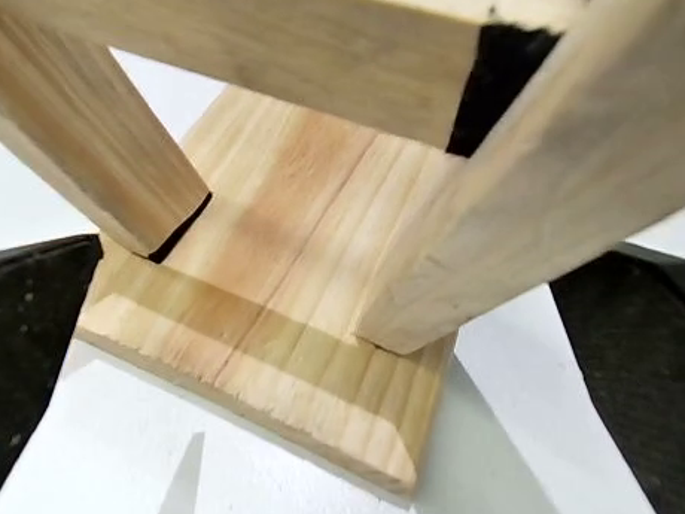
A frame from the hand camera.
From where the picture was taken, the crossbar located at x=249, y=8 is about 0.053 m away.
The camera is separated from point x=663, y=42 by 0.035 m.
Point x=72, y=110 and the crossbar located at x=249, y=8 are 0.079 m apart.
Going straight from point x=572, y=505 to point x=210, y=179 covers 0.171 m.
The vector from point x=230, y=465 to point x=303, y=55 has a length of 0.128 m.
